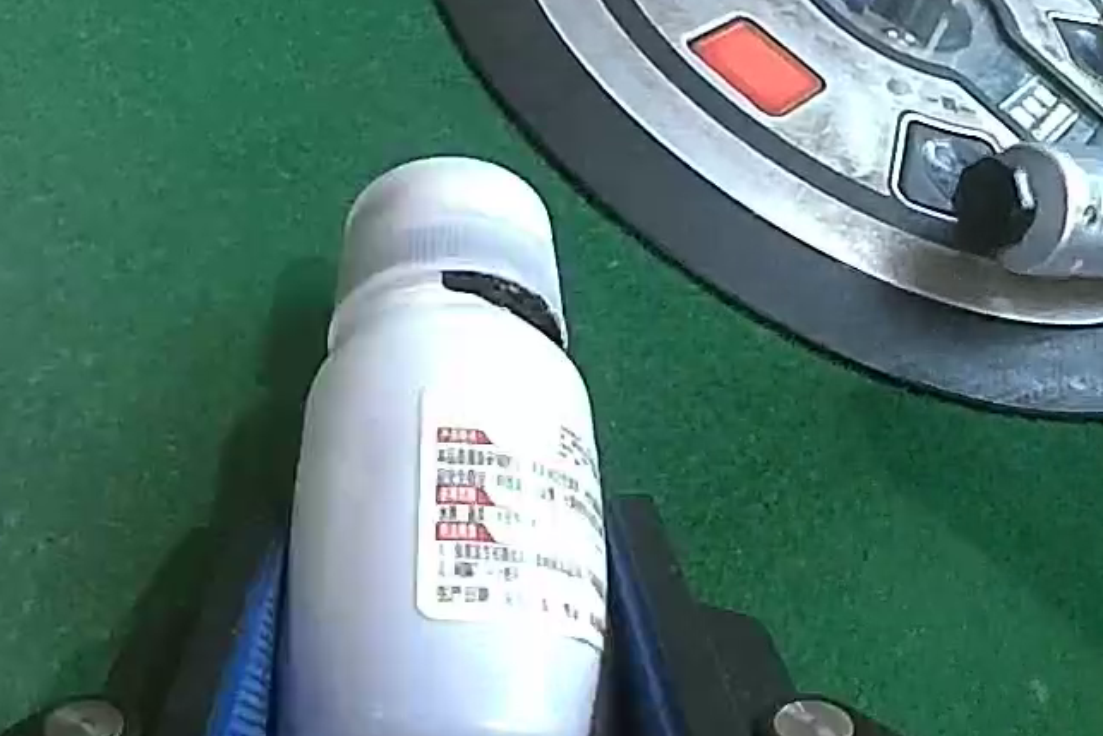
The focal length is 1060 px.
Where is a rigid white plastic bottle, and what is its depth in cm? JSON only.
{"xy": [439, 695], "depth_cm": 8.9}
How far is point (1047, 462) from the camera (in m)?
0.154
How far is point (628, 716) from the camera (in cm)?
9.0
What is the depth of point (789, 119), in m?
0.192
